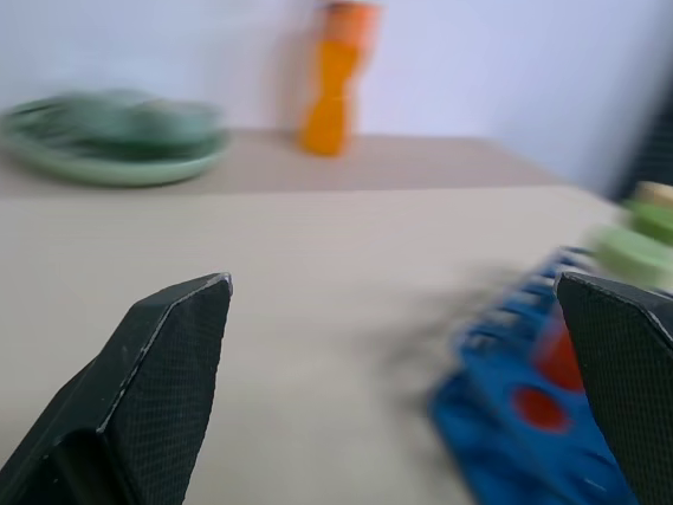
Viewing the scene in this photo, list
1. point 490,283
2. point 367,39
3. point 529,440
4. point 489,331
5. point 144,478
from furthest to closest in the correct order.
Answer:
point 367,39, point 490,283, point 489,331, point 529,440, point 144,478

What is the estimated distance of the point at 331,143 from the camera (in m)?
0.584

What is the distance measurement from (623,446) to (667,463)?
11mm

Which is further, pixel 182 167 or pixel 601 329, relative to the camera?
pixel 182 167

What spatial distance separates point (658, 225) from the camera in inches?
9.14

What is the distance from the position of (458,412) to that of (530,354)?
0.049m

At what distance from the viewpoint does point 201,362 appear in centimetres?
8.5

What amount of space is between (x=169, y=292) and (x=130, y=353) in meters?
0.018

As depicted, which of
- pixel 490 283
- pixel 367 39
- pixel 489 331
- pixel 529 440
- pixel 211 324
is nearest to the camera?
pixel 211 324

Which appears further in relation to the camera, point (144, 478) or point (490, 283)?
point (490, 283)

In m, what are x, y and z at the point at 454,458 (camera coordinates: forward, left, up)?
(0.227, -0.058, -0.102)

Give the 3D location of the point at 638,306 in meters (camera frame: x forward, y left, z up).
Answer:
(0.073, -0.049, -0.009)

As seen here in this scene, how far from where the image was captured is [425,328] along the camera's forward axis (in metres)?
0.312

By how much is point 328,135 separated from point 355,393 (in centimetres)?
39.9

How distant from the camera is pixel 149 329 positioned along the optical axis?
70mm

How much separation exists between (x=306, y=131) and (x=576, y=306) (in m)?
0.529

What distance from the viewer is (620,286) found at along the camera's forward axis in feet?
0.274

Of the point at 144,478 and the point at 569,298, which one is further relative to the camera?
the point at 569,298

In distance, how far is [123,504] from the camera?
61 mm

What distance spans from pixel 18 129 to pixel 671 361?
0.495 m

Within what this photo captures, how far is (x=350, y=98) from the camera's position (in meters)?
0.573

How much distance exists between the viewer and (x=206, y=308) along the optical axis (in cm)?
8.9

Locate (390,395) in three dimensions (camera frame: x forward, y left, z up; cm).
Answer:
(25.4, -3.0, -7.8)
